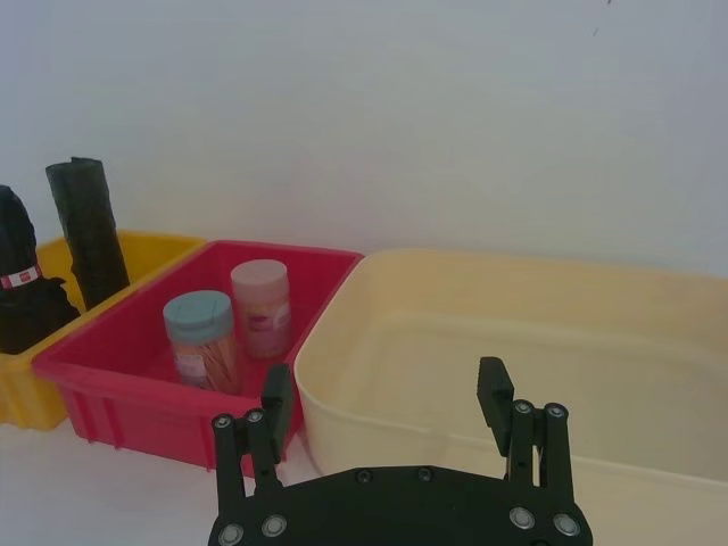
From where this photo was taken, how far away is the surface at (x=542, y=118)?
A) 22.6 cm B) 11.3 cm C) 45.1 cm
C
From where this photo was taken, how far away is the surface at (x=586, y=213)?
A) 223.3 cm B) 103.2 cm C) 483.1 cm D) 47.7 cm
D
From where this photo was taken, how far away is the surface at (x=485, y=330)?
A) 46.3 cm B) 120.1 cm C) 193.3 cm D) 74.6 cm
A
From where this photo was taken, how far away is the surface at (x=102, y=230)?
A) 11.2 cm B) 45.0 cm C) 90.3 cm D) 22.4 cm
B
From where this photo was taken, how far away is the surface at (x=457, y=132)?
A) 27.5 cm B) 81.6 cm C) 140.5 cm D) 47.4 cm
D
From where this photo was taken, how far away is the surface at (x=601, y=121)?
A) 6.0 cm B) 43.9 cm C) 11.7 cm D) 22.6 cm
B
